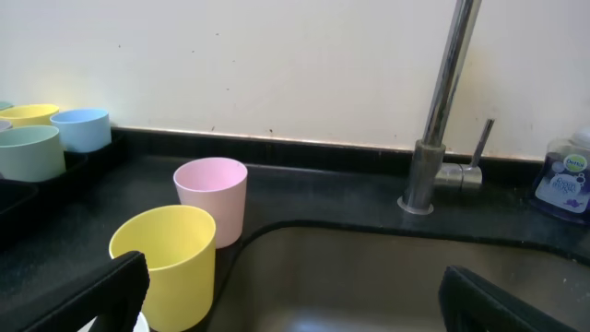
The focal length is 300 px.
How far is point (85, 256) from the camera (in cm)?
31.5
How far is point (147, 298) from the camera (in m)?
0.217
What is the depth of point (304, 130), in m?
0.497
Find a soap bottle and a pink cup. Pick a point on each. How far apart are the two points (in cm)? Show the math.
Soap bottle: at (560, 195), depth ≈ 40.8 cm
Pink cup: at (209, 178), depth ≈ 34.6 cm
Difference across the image ≈ 46.0 cm
Depth difference = 40.8 - 34.6 = 6.2 cm
Distance = sqrt(difference across the image^2 + depth difference^2) = sqrt(46.0^2 + 6.2^2) = 46.4 cm
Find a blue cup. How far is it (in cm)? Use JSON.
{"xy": [83, 124], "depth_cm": 43.9}
